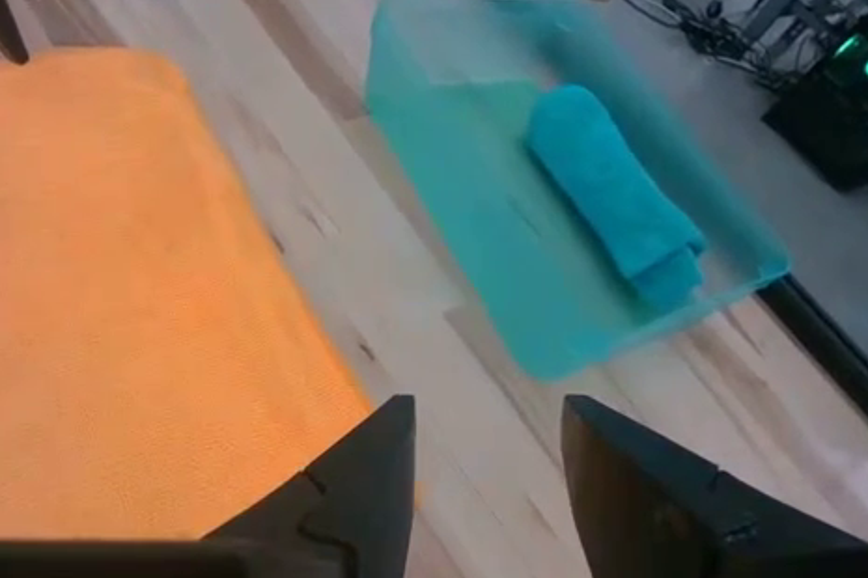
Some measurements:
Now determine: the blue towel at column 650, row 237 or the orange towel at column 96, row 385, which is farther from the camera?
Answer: blue towel
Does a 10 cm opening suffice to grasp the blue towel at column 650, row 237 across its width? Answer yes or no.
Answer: Yes.
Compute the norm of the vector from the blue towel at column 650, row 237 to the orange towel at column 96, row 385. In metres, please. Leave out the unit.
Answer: 0.314
